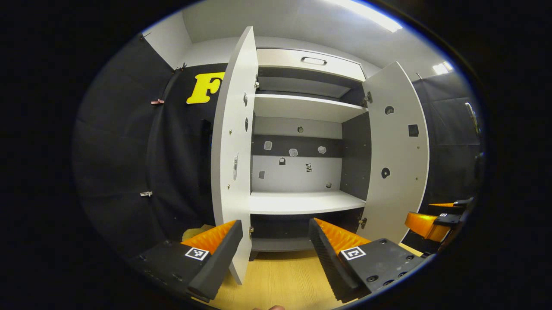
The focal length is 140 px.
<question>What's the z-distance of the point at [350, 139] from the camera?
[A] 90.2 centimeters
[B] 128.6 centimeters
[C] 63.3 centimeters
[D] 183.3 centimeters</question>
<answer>C</answer>
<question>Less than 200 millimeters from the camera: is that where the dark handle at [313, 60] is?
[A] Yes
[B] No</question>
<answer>B</answer>
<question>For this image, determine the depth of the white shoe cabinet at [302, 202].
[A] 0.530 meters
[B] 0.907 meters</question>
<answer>A</answer>
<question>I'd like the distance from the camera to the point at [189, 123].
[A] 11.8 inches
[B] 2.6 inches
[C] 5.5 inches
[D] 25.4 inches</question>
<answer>D</answer>
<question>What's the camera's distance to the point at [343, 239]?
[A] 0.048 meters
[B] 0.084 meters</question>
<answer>B</answer>
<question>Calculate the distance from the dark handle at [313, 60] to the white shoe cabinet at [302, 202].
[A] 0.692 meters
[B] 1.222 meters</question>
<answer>A</answer>
